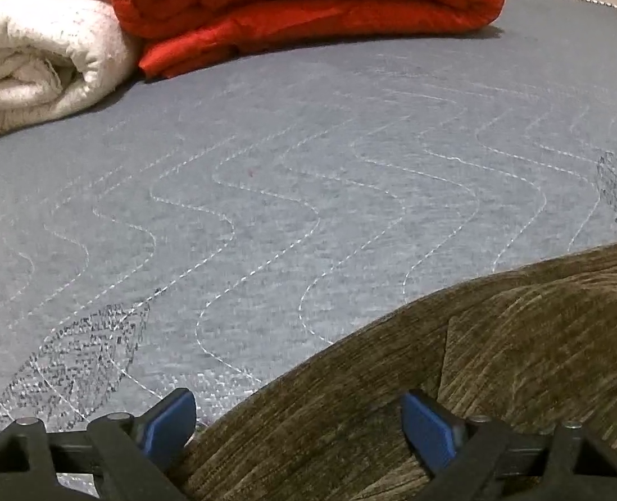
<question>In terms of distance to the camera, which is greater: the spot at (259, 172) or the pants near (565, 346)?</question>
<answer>The spot at (259, 172).</answer>
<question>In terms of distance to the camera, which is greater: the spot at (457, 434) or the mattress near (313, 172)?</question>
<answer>The mattress near (313, 172).</answer>
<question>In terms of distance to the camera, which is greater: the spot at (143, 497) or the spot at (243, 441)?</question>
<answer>The spot at (243, 441).</answer>
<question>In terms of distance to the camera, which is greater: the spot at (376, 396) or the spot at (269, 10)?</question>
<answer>The spot at (269, 10).</answer>
